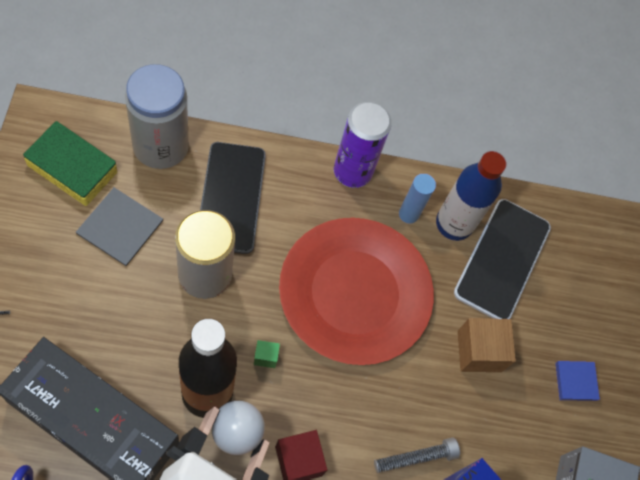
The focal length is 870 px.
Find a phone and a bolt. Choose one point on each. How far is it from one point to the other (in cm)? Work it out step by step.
Phone: at (502, 260), depth ≈ 112.0 cm
Bolt: at (420, 456), depth ≈ 99.6 cm
Gap in the image plane ≈ 25.3 cm
Depth gap = 112.0 - 99.6 = 12.4 cm
Straight-line distance = √(gap in the image plane² + depth gap²) = √(25.3² + 12.4²) = 28.2 cm
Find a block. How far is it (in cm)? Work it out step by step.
Pixel: (486, 345)
Edge pixels: (459, 345), (513, 345)
Apparent span = 513 - 459 = 54 px
Real span ≈ 6.5 cm
Depth = focal length · real span / apparent span = 870 · 6.5 / 54 = 104.7 cm
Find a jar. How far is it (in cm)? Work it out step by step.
Pixel: (157, 116)
Edge pixels: (128, 119), (187, 113)
Apparent span = √((187 - 128)² + (119 - 113)²) = 59 px
Real span ≈ 7.0 cm
Depth = focal length · real span / apparent span = 870 · 7.0 / 59 = 103.2 cm
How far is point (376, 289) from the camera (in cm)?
108.7
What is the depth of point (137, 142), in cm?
107.1
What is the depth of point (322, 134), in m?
2.250
